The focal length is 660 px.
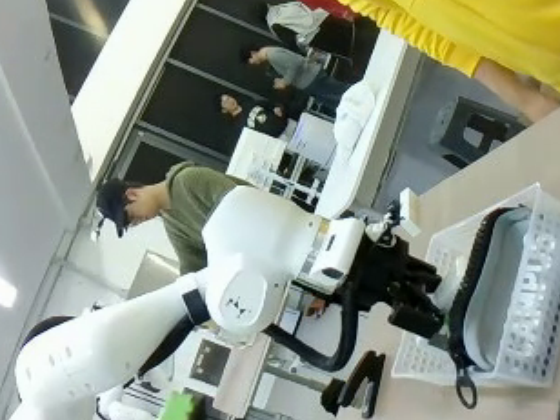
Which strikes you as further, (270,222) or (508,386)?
(270,222)

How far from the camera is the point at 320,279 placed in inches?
30.39

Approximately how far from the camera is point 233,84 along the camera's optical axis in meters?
5.996

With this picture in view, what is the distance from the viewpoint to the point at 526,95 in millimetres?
929

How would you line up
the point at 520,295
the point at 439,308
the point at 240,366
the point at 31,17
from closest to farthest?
the point at 520,295 → the point at 439,308 → the point at 240,366 → the point at 31,17

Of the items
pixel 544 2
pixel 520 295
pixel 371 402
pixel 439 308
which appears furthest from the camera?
pixel 371 402

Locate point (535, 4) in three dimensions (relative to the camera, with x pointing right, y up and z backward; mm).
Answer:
(314, 257, -750)

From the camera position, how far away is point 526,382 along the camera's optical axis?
2.006ft

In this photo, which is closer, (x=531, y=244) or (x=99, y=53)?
(x=531, y=244)

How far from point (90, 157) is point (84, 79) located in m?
0.736

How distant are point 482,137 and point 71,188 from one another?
365.7 centimetres

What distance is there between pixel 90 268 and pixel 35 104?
2.145 metres

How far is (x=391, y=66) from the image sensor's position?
219.8cm

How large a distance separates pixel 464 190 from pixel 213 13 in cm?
546.9

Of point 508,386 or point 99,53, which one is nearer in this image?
point 508,386

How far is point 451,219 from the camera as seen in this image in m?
1.083

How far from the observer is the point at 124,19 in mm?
5845

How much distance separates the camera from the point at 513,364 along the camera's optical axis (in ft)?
2.008

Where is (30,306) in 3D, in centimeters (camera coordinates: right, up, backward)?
(-205.5, -78.0, -510.8)

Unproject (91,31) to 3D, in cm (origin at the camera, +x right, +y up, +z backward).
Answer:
(-166.6, 154.7, -548.6)

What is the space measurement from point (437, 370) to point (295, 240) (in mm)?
231

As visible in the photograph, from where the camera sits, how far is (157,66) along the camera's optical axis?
5929mm

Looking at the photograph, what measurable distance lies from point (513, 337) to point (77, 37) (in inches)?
212.29
